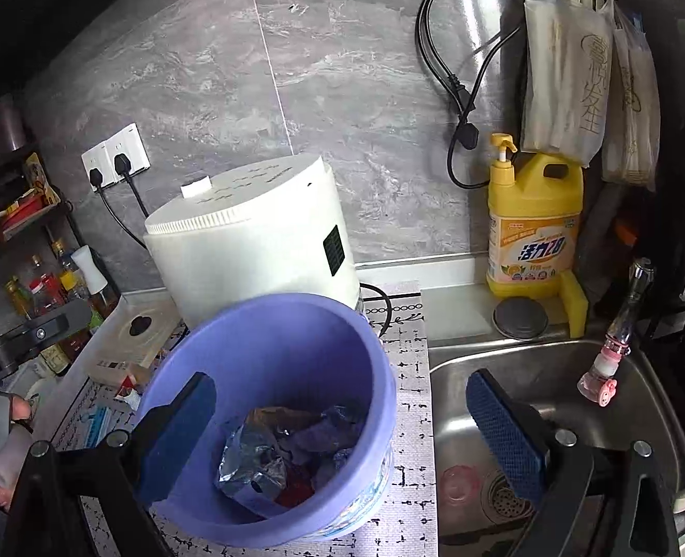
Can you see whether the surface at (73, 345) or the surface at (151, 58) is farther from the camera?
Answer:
The surface at (73, 345)
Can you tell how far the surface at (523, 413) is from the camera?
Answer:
7.7 cm
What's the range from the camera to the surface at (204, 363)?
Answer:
25.9 cm
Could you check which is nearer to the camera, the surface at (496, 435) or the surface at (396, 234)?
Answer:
The surface at (496, 435)
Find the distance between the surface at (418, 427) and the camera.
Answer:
32.0 cm
